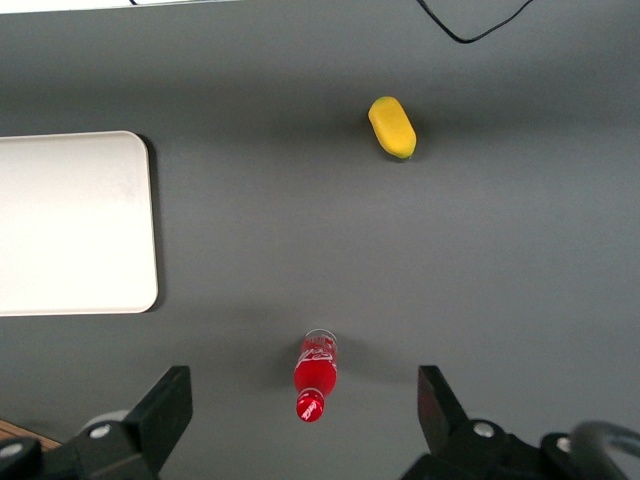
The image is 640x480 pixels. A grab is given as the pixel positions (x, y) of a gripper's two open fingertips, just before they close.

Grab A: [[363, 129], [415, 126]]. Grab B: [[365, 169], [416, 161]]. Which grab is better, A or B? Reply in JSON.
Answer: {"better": "A", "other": "slips"}

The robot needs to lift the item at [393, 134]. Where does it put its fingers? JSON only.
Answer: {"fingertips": [[367, 142], [411, 116]]}

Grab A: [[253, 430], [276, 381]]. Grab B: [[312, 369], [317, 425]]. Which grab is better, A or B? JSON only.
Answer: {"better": "B", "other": "misses"}

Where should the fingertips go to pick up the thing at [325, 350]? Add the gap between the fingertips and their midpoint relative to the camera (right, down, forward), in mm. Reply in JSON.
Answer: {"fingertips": [[286, 394], [336, 397]], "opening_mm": 55, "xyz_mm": [-14, 169, 418]}

